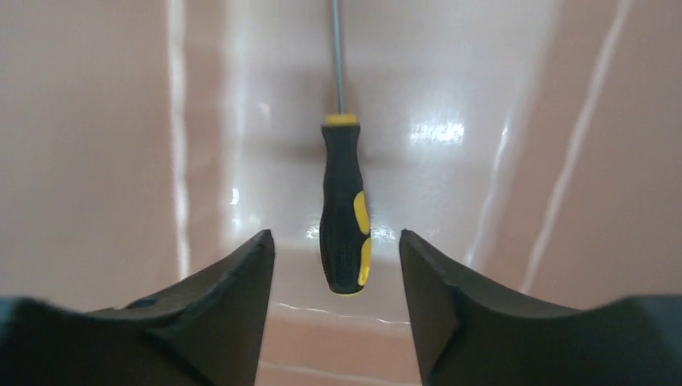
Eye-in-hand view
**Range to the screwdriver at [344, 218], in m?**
0.190

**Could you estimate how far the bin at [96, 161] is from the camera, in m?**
0.225

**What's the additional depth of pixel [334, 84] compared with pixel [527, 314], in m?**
0.139

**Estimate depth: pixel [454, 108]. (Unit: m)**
0.197

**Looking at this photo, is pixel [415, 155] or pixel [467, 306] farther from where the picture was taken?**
pixel [415, 155]

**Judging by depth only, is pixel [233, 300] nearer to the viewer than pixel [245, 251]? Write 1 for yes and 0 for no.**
1

